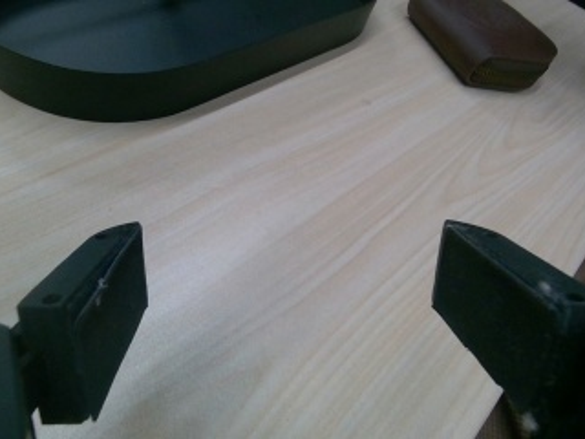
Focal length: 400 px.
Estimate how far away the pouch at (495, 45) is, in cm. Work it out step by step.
Real size ≈ 9.0 cm
Edges: (430, 45), (554, 45)
Apparent size = 554 − 430 = 124 px
Depth = focal length × real size / apparent size = 400 × 9.0 / 124 = 29.0 cm
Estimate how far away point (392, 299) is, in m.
0.18
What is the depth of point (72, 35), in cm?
22.7
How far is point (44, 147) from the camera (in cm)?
18.2
